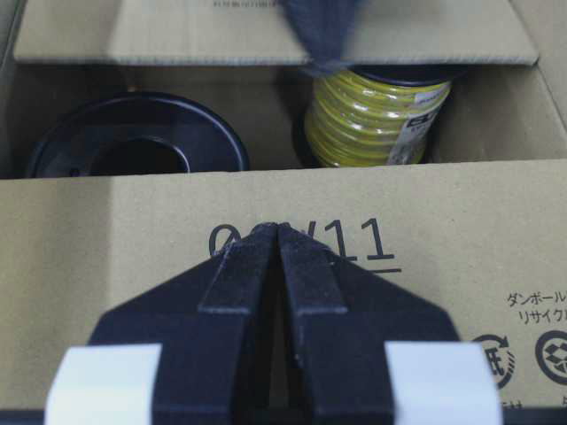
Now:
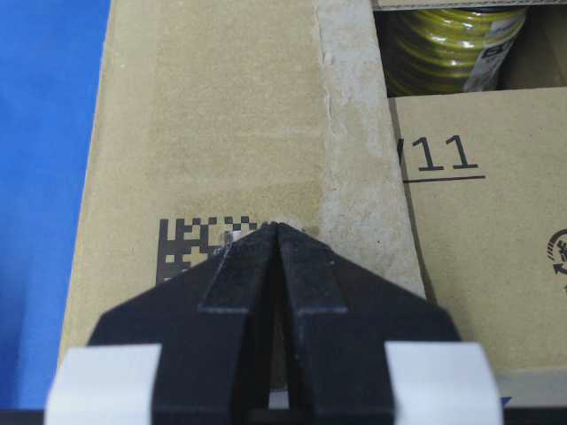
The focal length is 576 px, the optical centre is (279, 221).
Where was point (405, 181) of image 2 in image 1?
hidden
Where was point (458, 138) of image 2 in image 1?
[375, 222]
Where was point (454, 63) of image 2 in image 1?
[377, 131]
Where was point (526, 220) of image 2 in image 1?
hidden
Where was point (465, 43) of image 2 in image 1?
[389, 113]
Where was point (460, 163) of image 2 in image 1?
[375, 253]
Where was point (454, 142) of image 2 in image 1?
[370, 226]
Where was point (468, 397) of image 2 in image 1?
on the gripper
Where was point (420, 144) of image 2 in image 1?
[333, 229]
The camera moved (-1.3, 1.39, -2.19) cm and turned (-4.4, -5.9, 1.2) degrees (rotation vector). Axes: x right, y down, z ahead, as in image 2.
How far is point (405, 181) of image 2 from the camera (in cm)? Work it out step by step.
Same point in image 1: hidden, so can't triangulate
Depth: about 18.3 cm
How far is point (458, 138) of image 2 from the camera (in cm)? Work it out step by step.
Same point in image 1: (375, 222)
Lens distortion: small
Corrected for the turn = (375, 222) rotated by (4.4, 5.9, -1.2) degrees = (437, 174)
Disparity in y = 174 - 138 = 36 px
Pixels from centre = 174 - 221 = -47 px
Depth = (focal length * move down - pixels from centre * move ahead) / disparity = (576 * 1.39 - (-47) * (-2.19)) / 36 = (800.64 - 102.93) / 36 = 697.71 / 36 = 19.4 cm
